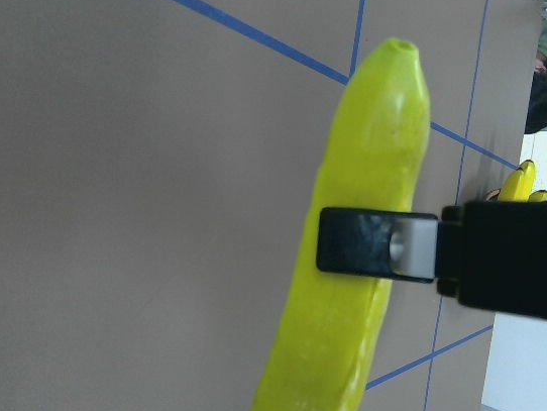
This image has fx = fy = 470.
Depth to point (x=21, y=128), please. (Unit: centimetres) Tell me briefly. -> The distance from the camera to point (x=21, y=128) is 29 centimetres.
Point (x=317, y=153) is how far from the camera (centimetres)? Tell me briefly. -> Point (x=317, y=153) appears at a camera distance of 51 centimetres.
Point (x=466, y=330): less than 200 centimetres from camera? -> yes
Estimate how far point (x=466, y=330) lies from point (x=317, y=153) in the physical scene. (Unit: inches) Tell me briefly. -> A straight line from point (x=317, y=153) to point (x=466, y=330) would be 28 inches long.
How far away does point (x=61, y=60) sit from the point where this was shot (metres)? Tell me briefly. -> The range from the camera to point (x=61, y=60) is 0.30 metres.
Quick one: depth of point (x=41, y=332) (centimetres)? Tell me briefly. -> Seen from the camera, point (x=41, y=332) lies at a depth of 31 centimetres.
